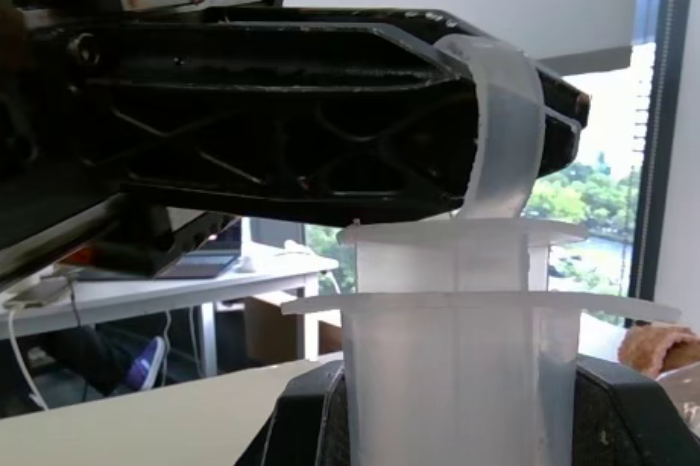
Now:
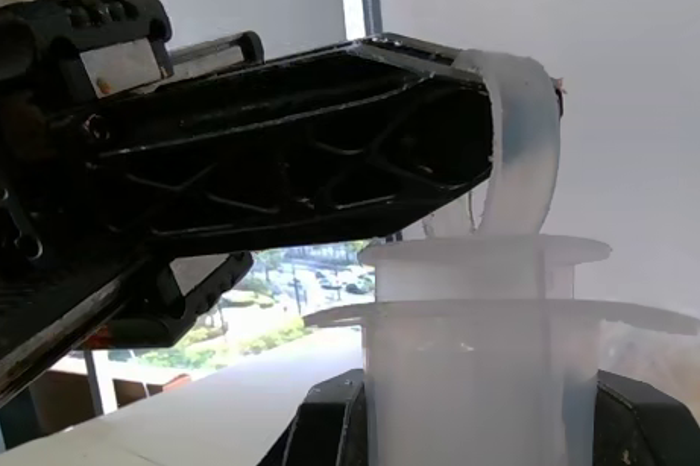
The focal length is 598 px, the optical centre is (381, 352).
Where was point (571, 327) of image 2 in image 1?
moved
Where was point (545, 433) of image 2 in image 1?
moved
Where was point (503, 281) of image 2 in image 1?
moved
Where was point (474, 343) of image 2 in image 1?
moved
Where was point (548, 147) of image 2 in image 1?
moved
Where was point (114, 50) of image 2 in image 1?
out of view
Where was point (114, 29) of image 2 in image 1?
out of view
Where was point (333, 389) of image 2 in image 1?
on the gripper
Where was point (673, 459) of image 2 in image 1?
on the gripper
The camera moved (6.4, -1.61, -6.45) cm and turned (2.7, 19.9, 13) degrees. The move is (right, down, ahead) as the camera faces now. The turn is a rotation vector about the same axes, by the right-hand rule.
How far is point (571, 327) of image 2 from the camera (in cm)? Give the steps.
Same point in image 1: it moved, so can't triangulate
Estimated depth ≈ 8.0 cm
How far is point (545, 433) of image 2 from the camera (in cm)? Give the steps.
Same point in image 1: it moved, so can't triangulate
Estimated depth ≈ 8.2 cm
